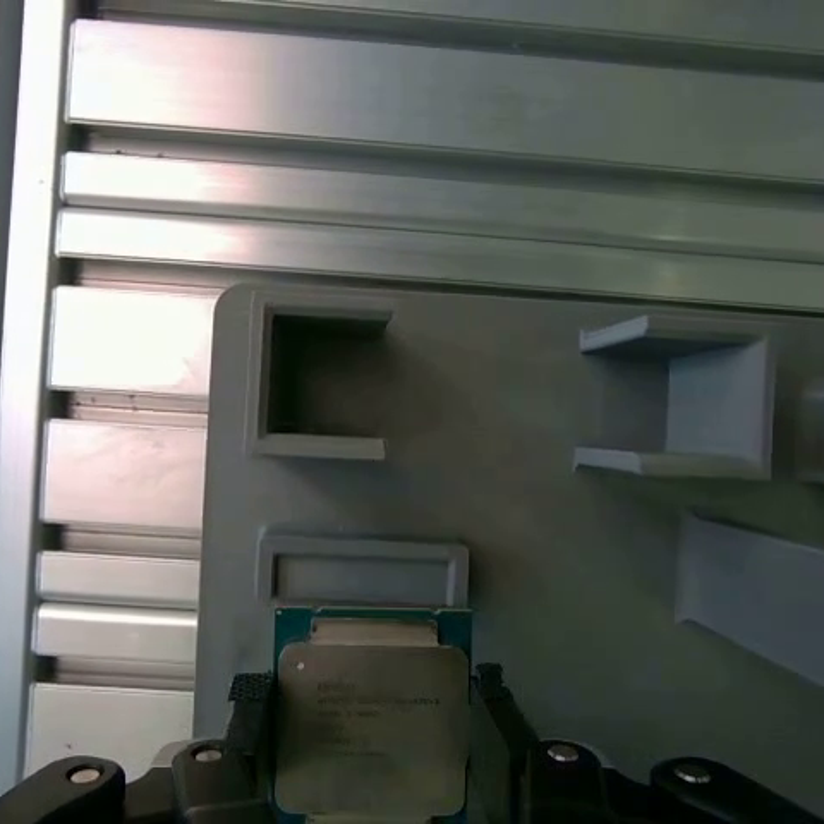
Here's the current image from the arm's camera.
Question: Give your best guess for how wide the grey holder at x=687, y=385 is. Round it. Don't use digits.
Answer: Two inches

